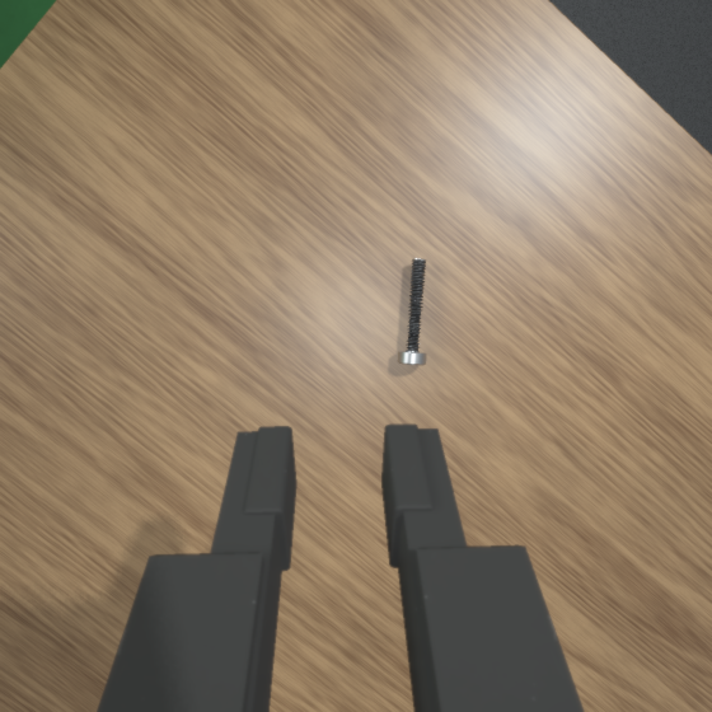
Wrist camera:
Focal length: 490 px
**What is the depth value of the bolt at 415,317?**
About 25.7 cm.

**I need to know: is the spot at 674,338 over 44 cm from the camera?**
No.

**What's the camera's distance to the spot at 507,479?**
About 27.5 cm.

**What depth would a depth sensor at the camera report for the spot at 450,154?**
About 26.2 cm.

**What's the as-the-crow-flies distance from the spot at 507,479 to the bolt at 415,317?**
About 10.7 cm.

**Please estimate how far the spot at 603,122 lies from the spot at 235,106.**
About 19.7 cm.

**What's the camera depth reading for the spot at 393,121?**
About 26.0 cm.

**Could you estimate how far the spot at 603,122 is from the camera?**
About 26.4 cm.

